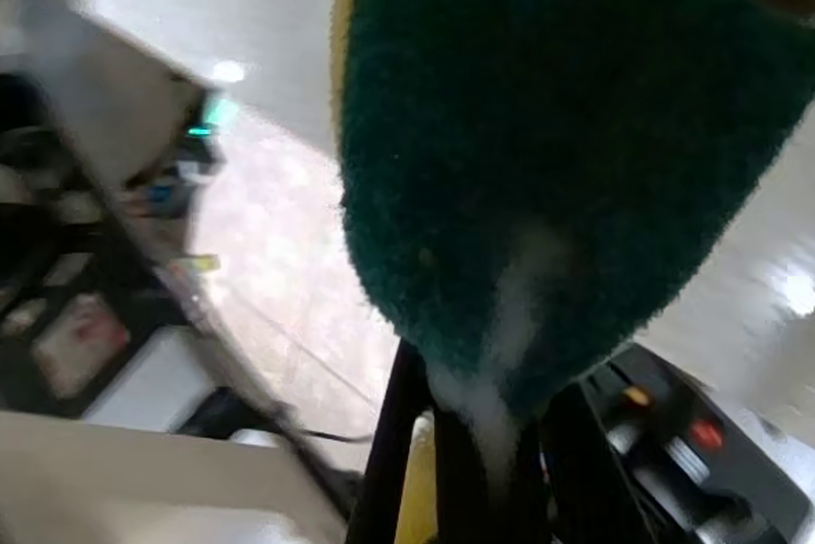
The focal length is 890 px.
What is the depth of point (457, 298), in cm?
9.2
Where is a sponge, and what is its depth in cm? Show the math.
Position in the image: (577, 90)
Endpoints: (335, 103), (706, 255)
Span in pixels = √((706 - 335)² + (255 - 103)²) = 401 px
Physical span ≈ 4.2 cm
Depth = focal length × physical span / span in pixels = 890 × 4.2 / 401 = 9.3 cm
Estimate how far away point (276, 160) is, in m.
1.787
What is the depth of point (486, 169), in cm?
8.9
